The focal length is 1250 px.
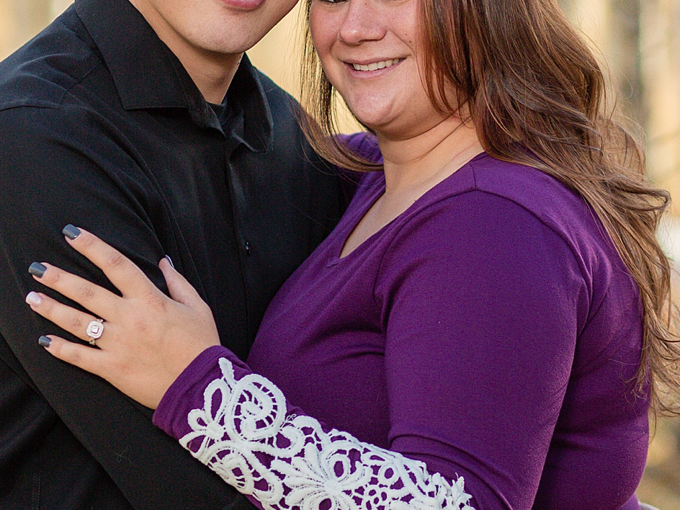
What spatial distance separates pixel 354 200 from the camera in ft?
8.04

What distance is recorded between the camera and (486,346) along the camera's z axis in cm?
176

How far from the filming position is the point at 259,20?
2228mm

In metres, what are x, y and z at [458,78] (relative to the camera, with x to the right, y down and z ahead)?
(0.20, -0.30, 2.10)

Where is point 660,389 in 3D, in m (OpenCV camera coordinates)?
(0.59, 0.25, 2.29)

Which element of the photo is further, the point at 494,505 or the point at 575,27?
the point at 575,27

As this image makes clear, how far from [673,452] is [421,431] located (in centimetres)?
488

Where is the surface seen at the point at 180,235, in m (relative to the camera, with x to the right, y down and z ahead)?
(-0.26, -0.03, 2.10)

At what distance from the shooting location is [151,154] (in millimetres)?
2130

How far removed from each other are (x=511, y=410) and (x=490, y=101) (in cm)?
55

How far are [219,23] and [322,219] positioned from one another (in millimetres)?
535

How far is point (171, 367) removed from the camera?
71.9 inches

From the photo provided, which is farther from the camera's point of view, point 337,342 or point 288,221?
point 288,221

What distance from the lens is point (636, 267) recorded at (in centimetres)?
202

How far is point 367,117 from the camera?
85.4 inches

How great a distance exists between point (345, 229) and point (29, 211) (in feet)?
2.10

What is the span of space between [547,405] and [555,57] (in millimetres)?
649

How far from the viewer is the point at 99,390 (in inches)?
72.9

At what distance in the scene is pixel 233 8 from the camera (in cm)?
220

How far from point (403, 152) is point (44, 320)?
28.9 inches

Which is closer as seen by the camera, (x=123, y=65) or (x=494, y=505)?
(x=494, y=505)
